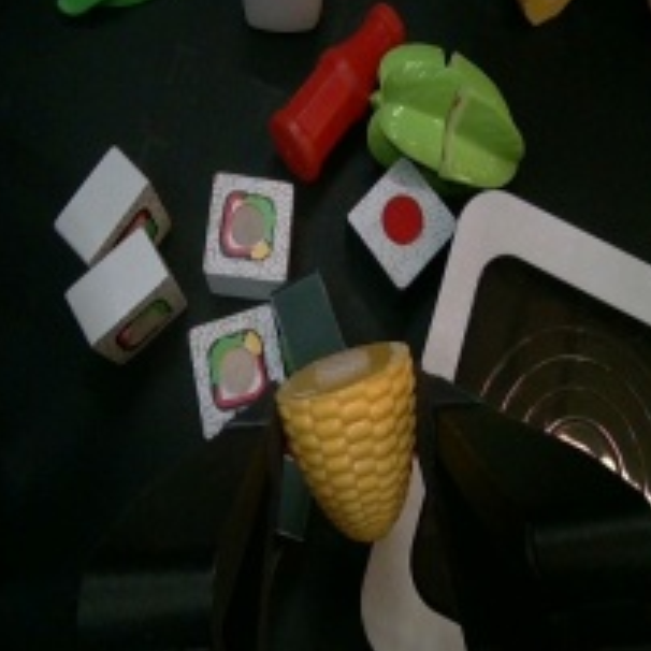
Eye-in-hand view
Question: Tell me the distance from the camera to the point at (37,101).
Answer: Looks like 25.4 cm.

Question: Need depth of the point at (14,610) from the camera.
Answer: Depth: 21.0 cm.

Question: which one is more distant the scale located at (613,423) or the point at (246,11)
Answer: The point at (246,11) is the more distant one.

